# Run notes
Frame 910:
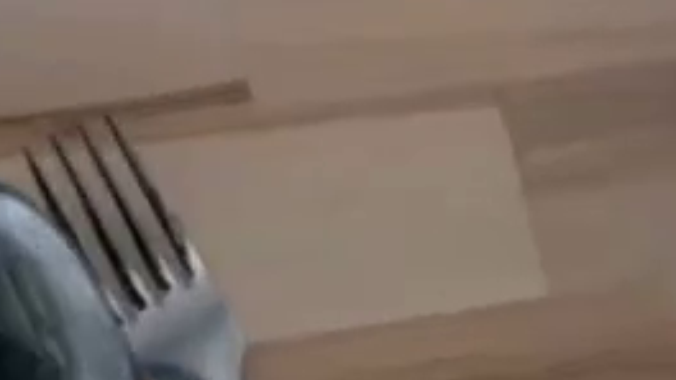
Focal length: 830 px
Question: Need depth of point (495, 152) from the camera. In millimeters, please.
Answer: 177 mm

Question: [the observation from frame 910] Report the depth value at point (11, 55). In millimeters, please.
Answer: 163 mm

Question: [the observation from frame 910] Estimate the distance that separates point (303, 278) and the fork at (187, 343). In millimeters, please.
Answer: 26 mm

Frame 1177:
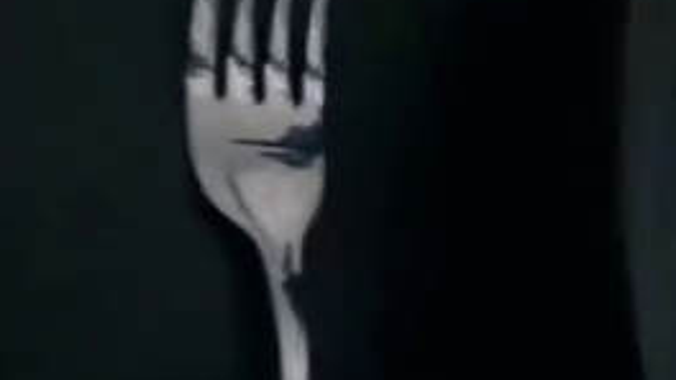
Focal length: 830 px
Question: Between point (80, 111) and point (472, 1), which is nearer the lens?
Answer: point (80, 111)

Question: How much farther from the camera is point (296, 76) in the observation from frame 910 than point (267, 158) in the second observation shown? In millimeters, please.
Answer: 55 mm

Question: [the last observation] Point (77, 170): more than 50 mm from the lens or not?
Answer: yes

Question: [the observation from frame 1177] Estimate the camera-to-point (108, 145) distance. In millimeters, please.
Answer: 111 mm

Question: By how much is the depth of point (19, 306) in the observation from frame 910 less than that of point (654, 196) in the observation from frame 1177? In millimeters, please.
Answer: 25 mm

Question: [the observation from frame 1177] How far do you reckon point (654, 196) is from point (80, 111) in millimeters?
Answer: 100 mm

